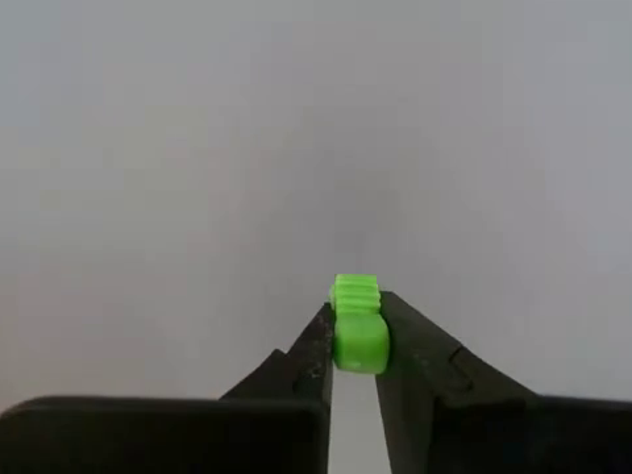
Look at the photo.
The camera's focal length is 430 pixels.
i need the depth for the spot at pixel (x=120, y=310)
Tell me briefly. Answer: About 131 millimeters.
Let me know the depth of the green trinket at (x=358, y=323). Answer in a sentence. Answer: The green trinket at (x=358, y=323) sits about 87 millimeters away.
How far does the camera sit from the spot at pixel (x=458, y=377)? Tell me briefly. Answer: 65 millimeters.
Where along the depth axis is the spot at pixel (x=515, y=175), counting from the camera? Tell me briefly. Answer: 142 millimeters or so.
